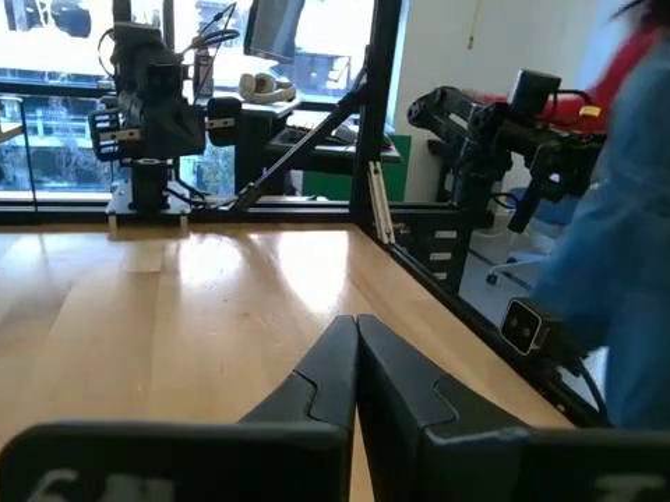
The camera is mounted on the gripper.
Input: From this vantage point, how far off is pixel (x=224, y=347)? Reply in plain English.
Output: 41.5 cm, roughly.
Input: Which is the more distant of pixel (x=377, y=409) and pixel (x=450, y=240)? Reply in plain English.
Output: I think pixel (x=450, y=240).
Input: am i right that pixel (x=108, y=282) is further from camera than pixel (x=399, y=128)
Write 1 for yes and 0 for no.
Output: 0
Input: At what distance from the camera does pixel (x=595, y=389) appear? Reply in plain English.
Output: About 39.1 cm.
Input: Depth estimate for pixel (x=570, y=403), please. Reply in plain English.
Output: I'd say 38.9 cm.
